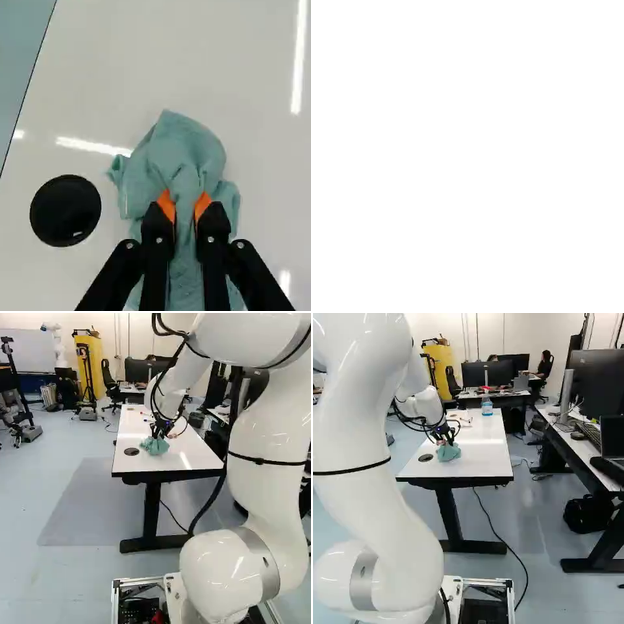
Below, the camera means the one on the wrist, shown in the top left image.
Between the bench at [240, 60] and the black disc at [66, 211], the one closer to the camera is the black disc.
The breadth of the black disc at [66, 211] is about 9.2 cm.
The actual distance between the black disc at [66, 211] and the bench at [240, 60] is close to 32.5 cm.
